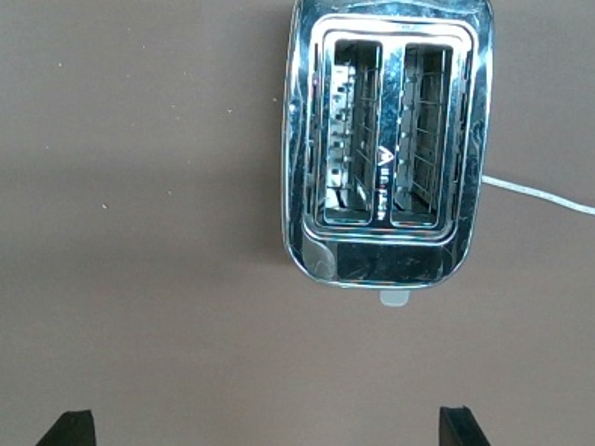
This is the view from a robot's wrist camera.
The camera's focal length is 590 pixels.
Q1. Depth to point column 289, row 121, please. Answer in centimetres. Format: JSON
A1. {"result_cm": 43.6}

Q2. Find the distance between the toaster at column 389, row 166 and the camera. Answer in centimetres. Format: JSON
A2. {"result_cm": 44.2}

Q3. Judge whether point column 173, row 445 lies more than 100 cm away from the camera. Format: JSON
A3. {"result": false}

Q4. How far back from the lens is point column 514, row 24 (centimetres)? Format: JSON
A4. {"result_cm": 58.5}

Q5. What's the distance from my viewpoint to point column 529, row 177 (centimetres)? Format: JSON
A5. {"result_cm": 61.9}

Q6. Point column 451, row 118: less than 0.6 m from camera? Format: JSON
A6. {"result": true}

